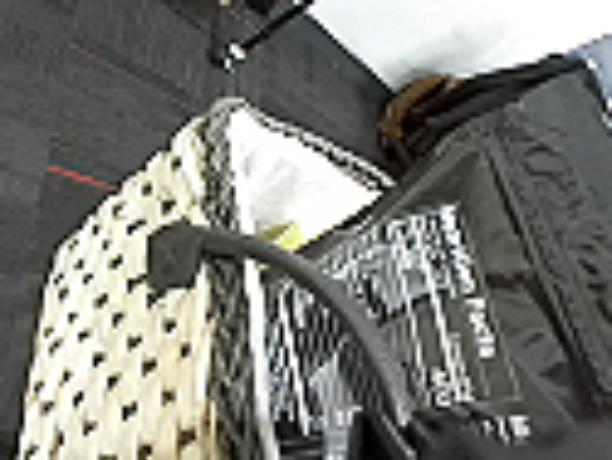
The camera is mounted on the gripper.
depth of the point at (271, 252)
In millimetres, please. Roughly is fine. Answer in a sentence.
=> It's 151 millimetres away.
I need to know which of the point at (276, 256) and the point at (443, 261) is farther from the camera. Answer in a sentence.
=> The point at (443, 261), it's more distant.
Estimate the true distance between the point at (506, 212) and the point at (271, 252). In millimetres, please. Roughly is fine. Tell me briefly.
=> Approximately 106 millimetres.
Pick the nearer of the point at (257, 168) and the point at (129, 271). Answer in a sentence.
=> It's the point at (129, 271).
